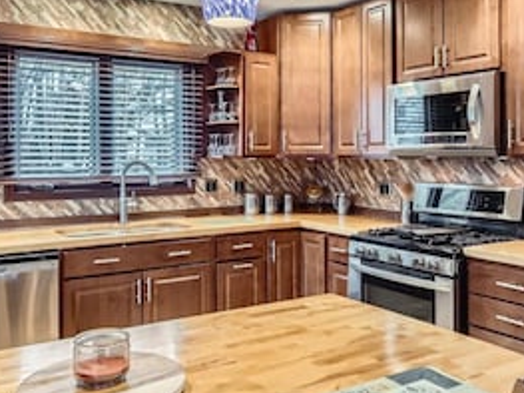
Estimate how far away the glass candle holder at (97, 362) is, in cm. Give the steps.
Edges: (101, 328), (101, 388)
True size ≈ 11.8 cm
Size in the image = 388 − 328 = 60 px
Focal length ≈ 570 px
Distance from the camera = focal length × true size ÷ size in the image = 570 × 11.8 ÷ 60 = 112.1 cm
